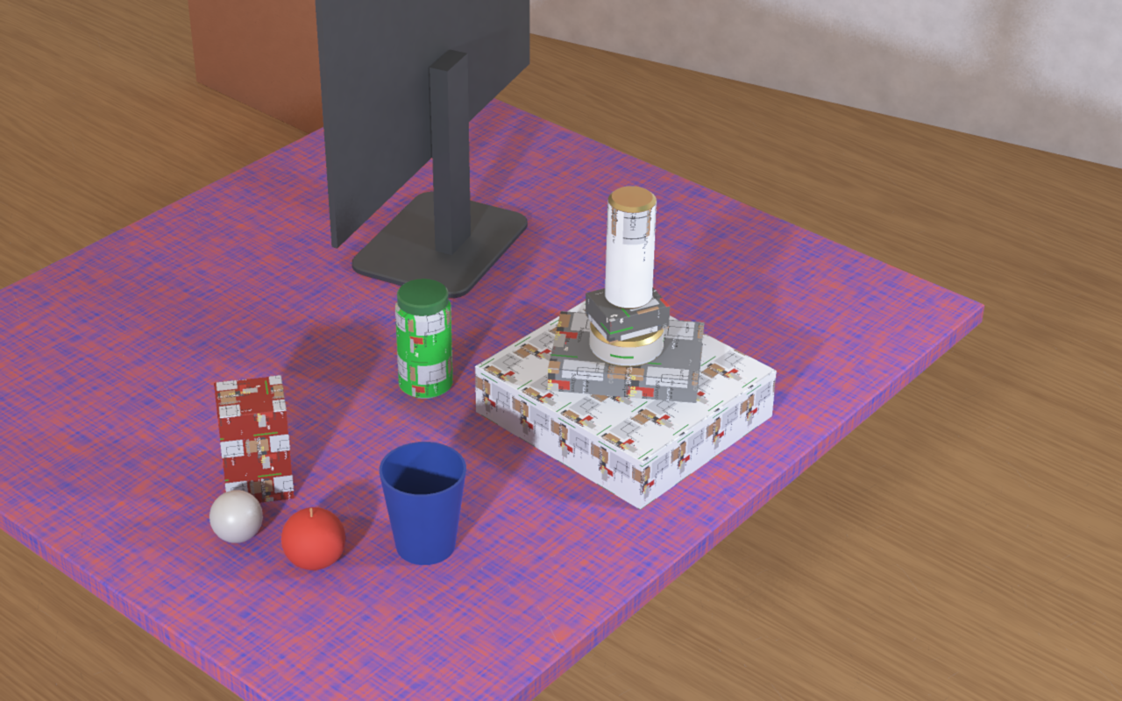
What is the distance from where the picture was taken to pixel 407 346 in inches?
88.88

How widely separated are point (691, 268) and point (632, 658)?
2.517ft

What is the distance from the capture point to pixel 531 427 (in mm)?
2217

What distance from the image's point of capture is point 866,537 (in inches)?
128.67

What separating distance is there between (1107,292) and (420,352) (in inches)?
81.57

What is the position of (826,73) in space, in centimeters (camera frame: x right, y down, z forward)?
(61.9, -64.8, 450.1)

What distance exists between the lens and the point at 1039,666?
9.918ft

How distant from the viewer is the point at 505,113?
2882 millimetres

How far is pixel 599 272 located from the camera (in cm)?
253.1

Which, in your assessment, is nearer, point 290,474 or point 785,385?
point 290,474

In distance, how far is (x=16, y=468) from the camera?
218.7 centimetres

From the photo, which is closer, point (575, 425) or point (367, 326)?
point (575, 425)

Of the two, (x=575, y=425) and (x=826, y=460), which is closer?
(x=575, y=425)

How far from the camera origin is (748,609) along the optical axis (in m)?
3.121

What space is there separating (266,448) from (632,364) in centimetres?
42.0

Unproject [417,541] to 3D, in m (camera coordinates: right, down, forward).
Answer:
(-0.151, 0.202, 2.037)

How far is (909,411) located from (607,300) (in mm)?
1515
